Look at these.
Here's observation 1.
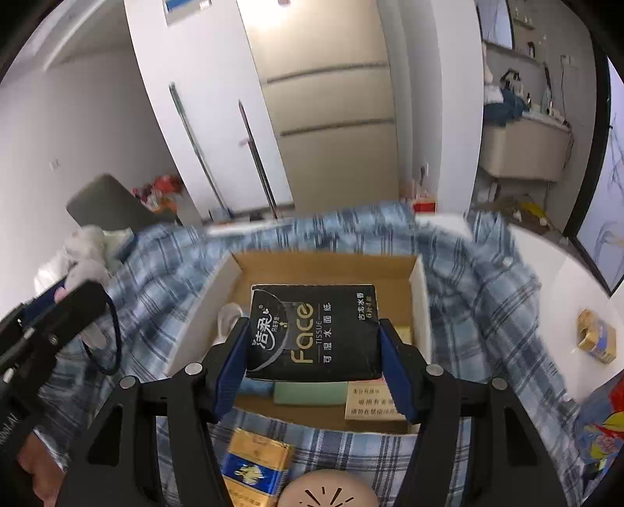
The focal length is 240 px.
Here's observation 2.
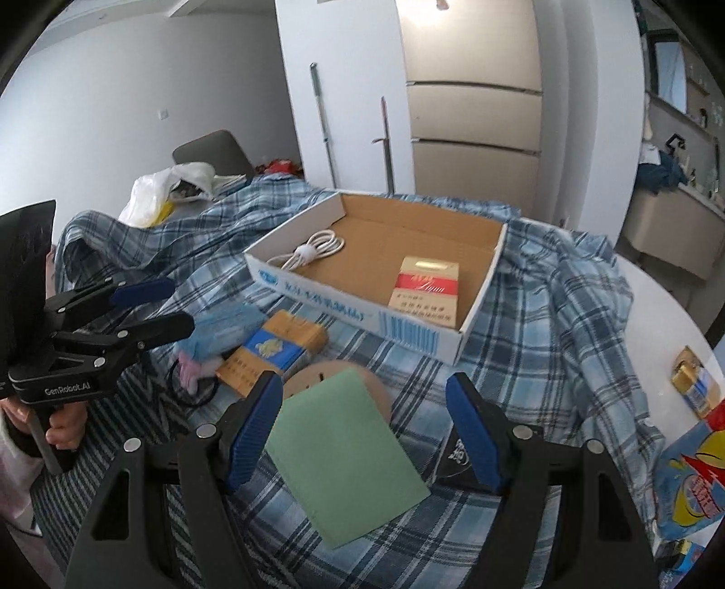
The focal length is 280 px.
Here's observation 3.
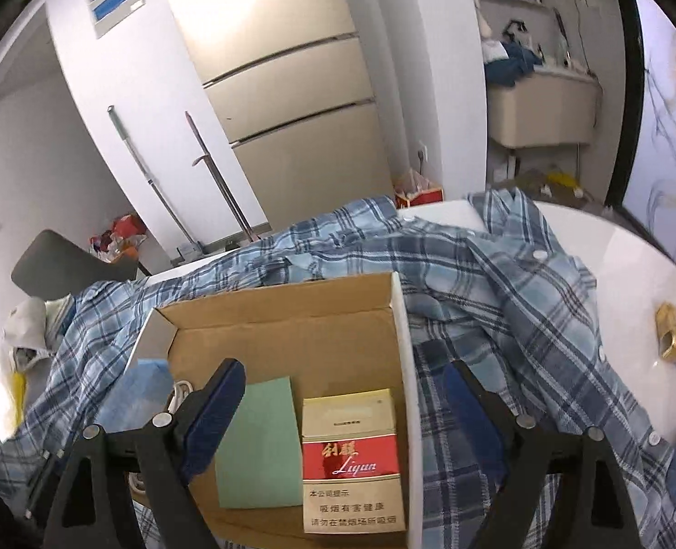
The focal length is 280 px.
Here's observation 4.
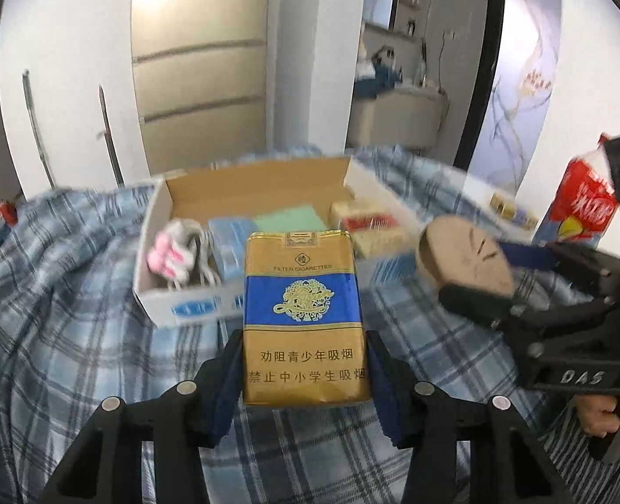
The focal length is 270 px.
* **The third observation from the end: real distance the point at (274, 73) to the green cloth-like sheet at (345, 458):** 150.0 in
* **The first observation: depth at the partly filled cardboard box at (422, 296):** 8.3 in
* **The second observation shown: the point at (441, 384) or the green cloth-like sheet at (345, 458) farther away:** the point at (441, 384)
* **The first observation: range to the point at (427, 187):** 50.6 in
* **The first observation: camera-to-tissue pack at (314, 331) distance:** 4.2 in
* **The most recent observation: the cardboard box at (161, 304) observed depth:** 6.2 in
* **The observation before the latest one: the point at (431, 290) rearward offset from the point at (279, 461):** 2.6 in
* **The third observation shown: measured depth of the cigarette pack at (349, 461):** 5.2 in
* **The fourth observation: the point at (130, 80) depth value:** 37.8 in
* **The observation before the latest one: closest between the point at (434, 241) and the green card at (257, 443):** the green card at (257, 443)
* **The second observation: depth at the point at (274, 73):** 94.6 in
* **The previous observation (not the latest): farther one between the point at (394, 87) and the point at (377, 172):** the point at (394, 87)
